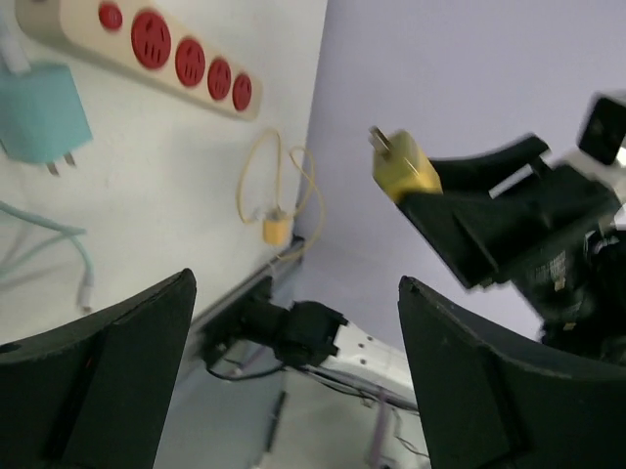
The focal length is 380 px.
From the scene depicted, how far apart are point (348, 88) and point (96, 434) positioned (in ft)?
2.428

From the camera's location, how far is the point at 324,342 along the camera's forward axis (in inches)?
20.15

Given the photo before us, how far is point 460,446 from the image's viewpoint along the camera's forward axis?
86 mm

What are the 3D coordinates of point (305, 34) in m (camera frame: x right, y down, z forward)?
(-0.009, -0.307, 0.577)

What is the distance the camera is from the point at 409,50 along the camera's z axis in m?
0.687

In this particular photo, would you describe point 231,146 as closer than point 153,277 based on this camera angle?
No

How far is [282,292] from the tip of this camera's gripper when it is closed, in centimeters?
64.2

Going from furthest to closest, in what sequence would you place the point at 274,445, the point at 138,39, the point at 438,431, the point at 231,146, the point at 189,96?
the point at 274,445 → the point at 231,146 → the point at 189,96 → the point at 138,39 → the point at 438,431

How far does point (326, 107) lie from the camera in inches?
29.81

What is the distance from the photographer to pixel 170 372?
0.410 feet

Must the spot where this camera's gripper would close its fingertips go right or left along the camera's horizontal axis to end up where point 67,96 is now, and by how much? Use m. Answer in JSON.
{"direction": "left", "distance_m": 0.128}

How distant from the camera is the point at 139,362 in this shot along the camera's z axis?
10.2 centimetres

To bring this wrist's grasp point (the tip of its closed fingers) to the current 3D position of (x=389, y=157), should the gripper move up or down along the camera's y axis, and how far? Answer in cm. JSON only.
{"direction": "up", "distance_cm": 6.6}

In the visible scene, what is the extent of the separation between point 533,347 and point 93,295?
0.307m

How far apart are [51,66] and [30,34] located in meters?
0.020

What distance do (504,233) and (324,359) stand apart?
0.333 meters

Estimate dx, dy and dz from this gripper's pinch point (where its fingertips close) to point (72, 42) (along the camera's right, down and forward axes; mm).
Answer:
(-122, -122, 53)

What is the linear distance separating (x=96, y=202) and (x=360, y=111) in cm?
56.9

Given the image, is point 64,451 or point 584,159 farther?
point 584,159

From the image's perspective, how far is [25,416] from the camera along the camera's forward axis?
0.205 ft

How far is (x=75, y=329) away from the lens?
0.088m

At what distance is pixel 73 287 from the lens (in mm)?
276

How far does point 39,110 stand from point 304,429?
1098mm

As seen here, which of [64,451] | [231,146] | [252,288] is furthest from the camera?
[252,288]

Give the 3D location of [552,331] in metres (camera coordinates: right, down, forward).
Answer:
(0.207, 0.082, 0.326)

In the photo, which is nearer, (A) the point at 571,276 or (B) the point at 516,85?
(A) the point at 571,276

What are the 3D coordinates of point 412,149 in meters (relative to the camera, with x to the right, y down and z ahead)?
(0.061, -0.053, 0.232)
